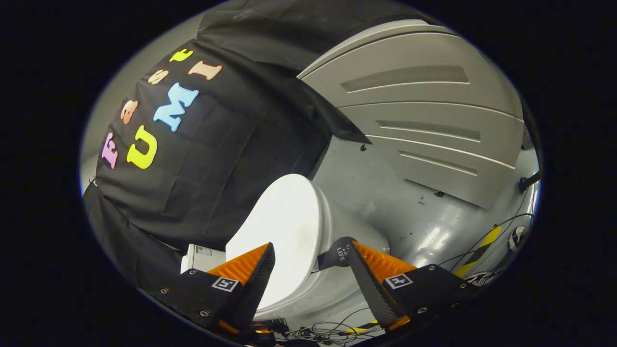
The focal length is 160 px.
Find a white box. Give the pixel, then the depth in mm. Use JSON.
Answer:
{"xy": [200, 258], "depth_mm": 378}

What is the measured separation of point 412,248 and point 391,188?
1.010 feet

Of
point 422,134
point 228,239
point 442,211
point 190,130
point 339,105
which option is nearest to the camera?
point 422,134

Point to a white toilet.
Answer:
(354,231)

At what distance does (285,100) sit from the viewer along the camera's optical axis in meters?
1.070

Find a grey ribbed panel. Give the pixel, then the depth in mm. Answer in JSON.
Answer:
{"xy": [424, 120], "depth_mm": 189}

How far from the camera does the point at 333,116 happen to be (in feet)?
3.415

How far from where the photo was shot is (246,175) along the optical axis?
1048 mm

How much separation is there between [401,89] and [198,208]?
1282mm

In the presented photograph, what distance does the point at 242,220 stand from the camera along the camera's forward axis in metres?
1.086

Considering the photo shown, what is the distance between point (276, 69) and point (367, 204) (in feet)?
3.731

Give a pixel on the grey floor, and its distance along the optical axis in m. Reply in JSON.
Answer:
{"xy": [385, 193], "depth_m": 0.624}

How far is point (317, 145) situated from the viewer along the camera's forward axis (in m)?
1.251

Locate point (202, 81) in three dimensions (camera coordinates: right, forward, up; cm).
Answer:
(-84.0, 72.9, 85.5)

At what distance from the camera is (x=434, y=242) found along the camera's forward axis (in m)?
0.372

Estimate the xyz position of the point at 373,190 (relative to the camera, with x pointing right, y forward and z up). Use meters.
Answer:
(0.274, 0.677, -0.055)

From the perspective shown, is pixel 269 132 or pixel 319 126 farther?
pixel 319 126

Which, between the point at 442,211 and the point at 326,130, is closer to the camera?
the point at 442,211

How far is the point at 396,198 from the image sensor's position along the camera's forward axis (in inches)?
22.67

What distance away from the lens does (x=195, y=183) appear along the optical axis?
0.891 m

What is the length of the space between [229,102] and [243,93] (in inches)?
5.02

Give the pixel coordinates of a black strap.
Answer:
[337,254]
